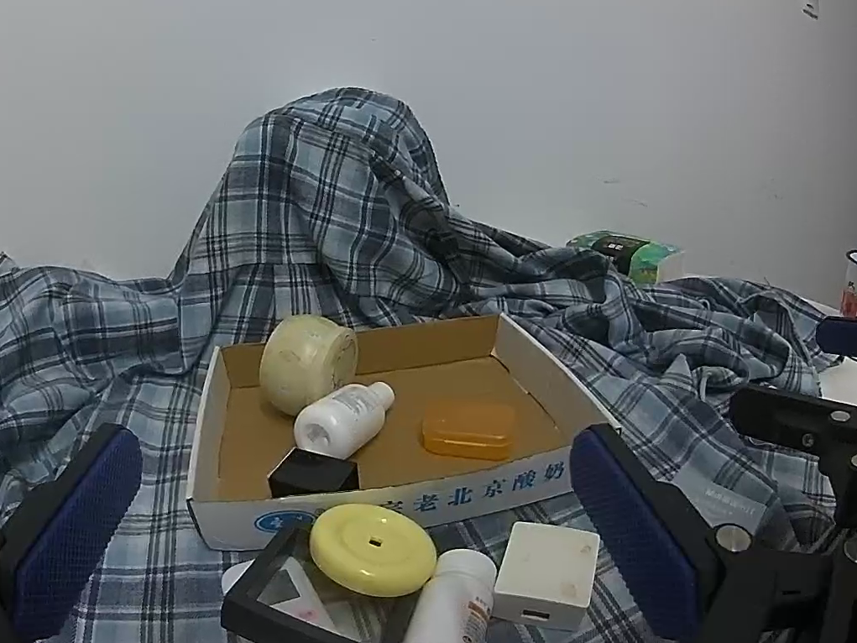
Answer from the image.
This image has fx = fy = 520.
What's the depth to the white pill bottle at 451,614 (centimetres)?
roughly 17 cm

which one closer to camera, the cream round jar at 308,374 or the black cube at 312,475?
the black cube

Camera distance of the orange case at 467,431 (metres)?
roughly 0.32 m

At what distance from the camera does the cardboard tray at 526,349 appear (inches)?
roughly 15 in

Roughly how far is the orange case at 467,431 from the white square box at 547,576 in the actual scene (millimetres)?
roughly 130 mm

